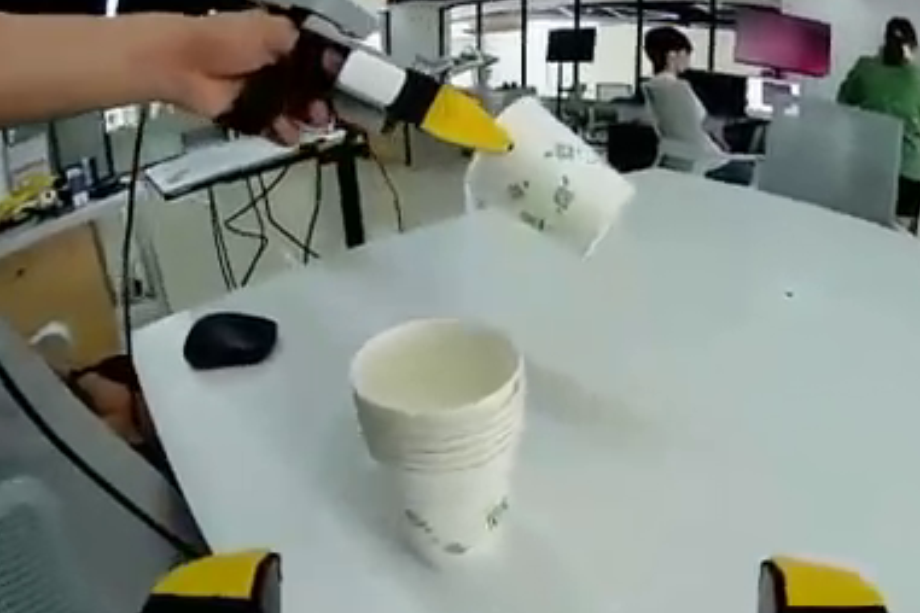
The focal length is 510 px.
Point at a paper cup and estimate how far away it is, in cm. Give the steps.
Location: (551, 182)
Edges: (505, 152), (614, 218)
Span in the image = sqrt((614 - 505)^2 + (218 - 152)^2) = 127 px
Physical span: about 7.0 cm
Depth = focal length * physical span / span in the image = 510 * 7.0 / 127 = 28.1 cm
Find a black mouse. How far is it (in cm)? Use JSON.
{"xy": [225, 339], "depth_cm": 41.3}
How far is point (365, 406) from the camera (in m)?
0.19
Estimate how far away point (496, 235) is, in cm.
71.9
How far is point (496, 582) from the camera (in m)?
0.23
